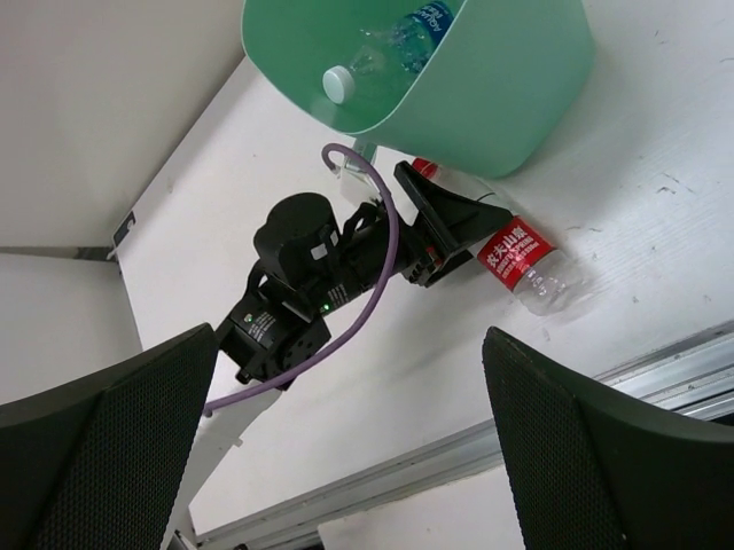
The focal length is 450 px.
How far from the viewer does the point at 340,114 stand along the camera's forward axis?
402mm

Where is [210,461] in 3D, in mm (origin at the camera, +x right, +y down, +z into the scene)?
(-139, 159, 395)

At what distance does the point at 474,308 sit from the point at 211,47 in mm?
612

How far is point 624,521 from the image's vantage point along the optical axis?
69 mm

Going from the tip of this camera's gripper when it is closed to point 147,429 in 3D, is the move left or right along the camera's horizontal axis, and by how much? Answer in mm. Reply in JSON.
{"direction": "left", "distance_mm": 45}

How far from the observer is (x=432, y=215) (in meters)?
0.407

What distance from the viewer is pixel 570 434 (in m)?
0.085

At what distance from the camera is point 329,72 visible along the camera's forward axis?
40.0 centimetres

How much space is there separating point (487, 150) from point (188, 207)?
2.177 ft

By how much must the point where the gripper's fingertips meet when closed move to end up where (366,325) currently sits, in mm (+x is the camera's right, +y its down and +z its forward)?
(5, 45, 477)

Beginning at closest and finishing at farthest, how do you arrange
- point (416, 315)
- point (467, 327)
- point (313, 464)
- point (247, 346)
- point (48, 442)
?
1. point (48, 442)
2. point (247, 346)
3. point (467, 327)
4. point (416, 315)
5. point (313, 464)

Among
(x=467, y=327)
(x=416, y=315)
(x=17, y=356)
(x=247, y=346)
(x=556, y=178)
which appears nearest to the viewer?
(x=247, y=346)

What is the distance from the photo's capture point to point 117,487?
0.092 meters

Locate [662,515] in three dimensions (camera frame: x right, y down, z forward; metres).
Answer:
(0.041, 0.032, 0.061)

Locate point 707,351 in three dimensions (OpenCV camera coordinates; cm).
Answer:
(30.5, 6.2, 39.9)

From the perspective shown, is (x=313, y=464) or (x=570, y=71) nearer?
(x=570, y=71)

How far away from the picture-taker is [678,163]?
40.9cm

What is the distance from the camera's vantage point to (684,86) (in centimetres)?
40.6

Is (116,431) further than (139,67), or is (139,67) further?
(139,67)

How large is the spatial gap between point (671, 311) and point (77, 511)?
0.474 metres

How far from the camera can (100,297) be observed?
3.493 ft

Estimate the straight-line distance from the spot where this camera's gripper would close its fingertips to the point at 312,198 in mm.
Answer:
258

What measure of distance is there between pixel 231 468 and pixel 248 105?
2.124ft

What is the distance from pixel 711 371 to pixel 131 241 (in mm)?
1071

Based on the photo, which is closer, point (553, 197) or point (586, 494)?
point (586, 494)

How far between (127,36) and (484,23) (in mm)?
619

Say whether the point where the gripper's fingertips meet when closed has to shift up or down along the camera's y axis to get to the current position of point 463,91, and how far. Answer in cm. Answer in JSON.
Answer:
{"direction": "up", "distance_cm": 15.1}
